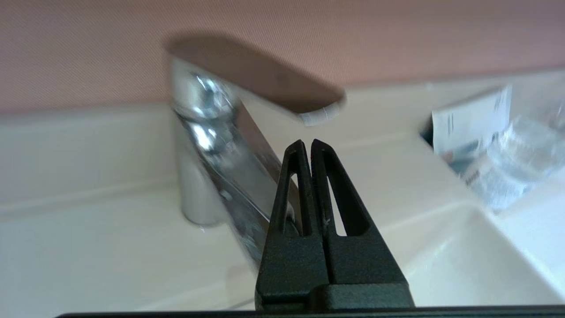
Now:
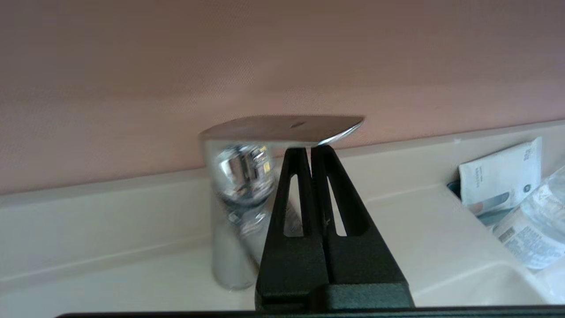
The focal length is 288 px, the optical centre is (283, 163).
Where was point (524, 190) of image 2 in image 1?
[492, 137]
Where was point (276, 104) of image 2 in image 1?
[242, 32]
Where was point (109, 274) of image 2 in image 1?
[72, 213]
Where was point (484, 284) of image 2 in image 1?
[449, 222]
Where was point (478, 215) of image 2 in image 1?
[449, 163]
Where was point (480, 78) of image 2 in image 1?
[456, 17]
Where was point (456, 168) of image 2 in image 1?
[429, 115]
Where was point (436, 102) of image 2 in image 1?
[410, 41]
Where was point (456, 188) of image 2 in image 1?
[428, 137]
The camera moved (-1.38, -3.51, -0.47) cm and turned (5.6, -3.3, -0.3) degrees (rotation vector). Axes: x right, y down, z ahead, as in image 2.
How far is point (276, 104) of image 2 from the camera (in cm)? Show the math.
In image 1: (242, 32)
Lens distortion: small
Corrected for the turn = (242, 32) rotated by (-5.6, 3.3, 0.3) degrees = (261, 65)
Disparity in y = 65 - 104 = -39 px
Pixels from centre = 65 - 163 = -98 px
Depth = (focal length * move down - pixels from centre * move ahead) / disparity = (288 * (-3.51) - (-98) * (-0.47)) / (-39) = (-1010.88 - 46.06) / (-39) = -1056.94 / (-39) = 27.1 cm
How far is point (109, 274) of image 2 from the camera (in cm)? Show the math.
In image 1: (72, 213)
Lens distortion: small
Corrected for the turn = (72, 213) rotated by (-5.6, 3.3, 0.3) degrees = (92, 239)
Disparity in y = 239 - 274 = -35 px
Pixels from centre = 239 - 163 = 76 px
Depth = (focal length * move down - pixels from centre * move ahead) / disparity = (288 * (-3.51) - 76 * (-0.47)) / (-35) = (-1010.88 - (-35.72)) / (-35) = -975.16 / (-35) = 27.9 cm
